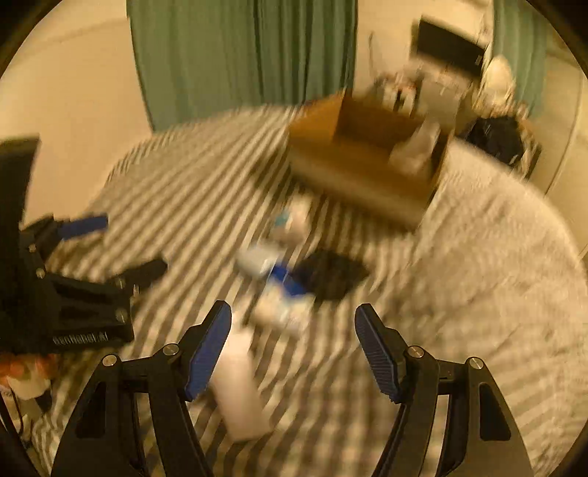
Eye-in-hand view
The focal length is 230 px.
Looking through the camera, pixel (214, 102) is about 114.0 cm away.
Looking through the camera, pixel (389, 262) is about 26.4 cm away.
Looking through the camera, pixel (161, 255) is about 20.9 cm away.
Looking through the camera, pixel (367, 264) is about 26.1 cm away.
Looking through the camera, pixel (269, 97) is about 188.1 cm away.
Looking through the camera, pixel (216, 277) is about 23.1 cm away.
